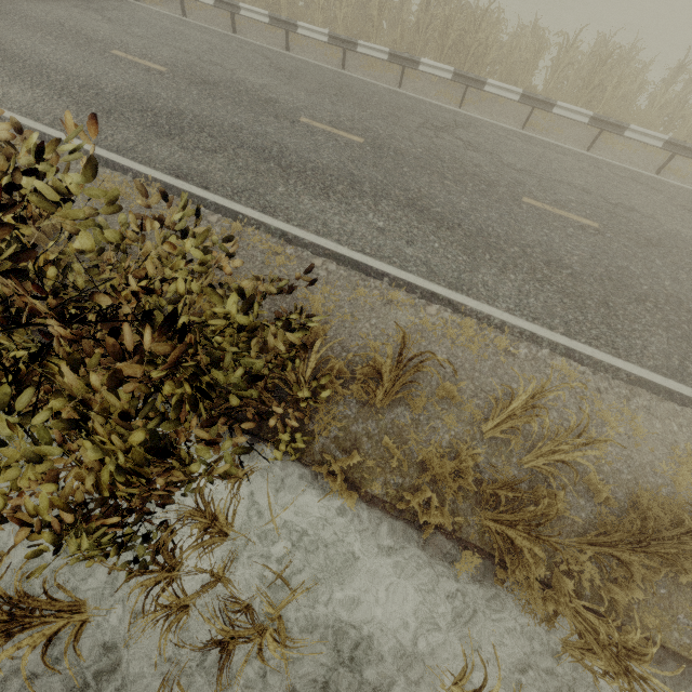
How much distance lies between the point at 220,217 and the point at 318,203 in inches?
79.6

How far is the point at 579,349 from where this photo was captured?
609cm

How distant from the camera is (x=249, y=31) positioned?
1206cm

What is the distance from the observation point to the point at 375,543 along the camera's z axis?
4652mm

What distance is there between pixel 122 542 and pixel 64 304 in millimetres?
2548

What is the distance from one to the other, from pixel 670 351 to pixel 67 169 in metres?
8.87

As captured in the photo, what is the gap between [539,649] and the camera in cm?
425

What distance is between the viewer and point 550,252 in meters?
7.22

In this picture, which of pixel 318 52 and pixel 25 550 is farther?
pixel 318 52

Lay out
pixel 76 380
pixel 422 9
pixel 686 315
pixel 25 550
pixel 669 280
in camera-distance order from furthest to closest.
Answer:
1. pixel 422 9
2. pixel 669 280
3. pixel 686 315
4. pixel 25 550
5. pixel 76 380

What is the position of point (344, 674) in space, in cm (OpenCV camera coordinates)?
(-2, 373, 394)

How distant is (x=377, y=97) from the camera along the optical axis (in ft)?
33.1

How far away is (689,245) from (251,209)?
9782 mm

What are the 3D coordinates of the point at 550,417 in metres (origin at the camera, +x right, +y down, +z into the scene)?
(3.25, 1.14, 5.49)

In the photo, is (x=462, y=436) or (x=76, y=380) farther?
(x=462, y=436)

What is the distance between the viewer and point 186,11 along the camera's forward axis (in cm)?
1238

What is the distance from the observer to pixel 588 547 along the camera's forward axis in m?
4.36

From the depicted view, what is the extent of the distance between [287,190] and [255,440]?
524 centimetres

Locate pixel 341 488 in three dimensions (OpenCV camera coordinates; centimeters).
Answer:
(-7, 191, 465)

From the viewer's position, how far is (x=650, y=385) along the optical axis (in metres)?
5.92

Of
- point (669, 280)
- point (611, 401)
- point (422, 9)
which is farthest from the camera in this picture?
point (422, 9)

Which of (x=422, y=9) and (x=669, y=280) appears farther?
(x=422, y=9)

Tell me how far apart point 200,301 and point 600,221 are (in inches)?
359
